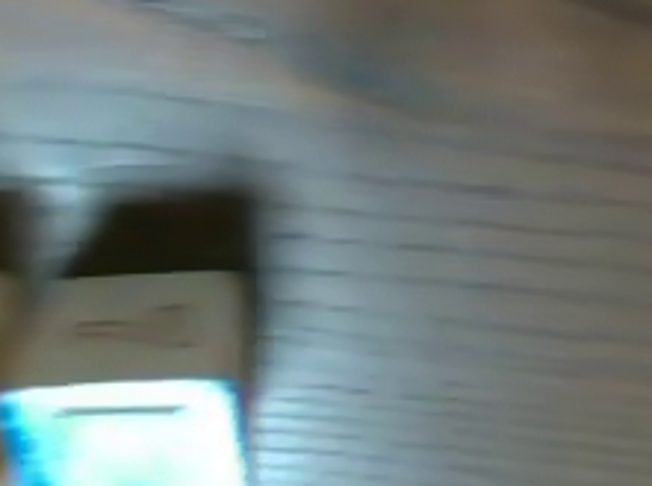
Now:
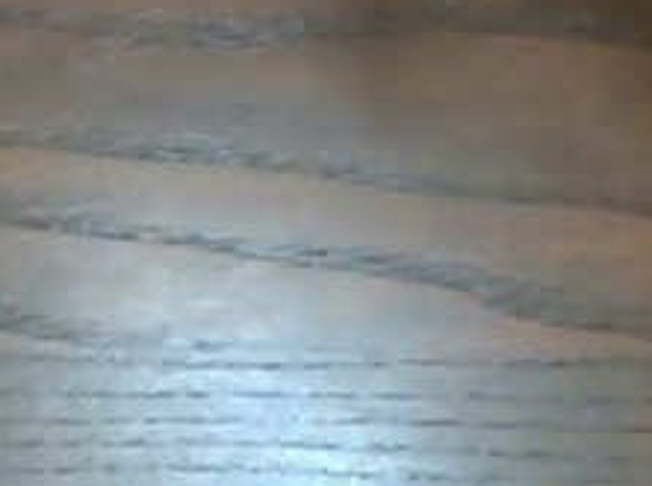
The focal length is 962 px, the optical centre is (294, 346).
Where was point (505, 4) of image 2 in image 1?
out of view
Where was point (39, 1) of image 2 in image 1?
out of view
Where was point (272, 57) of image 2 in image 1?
out of view
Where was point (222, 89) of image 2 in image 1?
out of view
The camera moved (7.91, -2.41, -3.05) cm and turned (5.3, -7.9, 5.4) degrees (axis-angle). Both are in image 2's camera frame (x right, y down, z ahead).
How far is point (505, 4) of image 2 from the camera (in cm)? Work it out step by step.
Same point in image 1: out of view, so can't triangulate
Depth ≈ 13.5 cm
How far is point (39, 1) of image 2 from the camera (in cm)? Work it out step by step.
Same point in image 1: out of view, so can't triangulate
Depth ≈ 14.0 cm
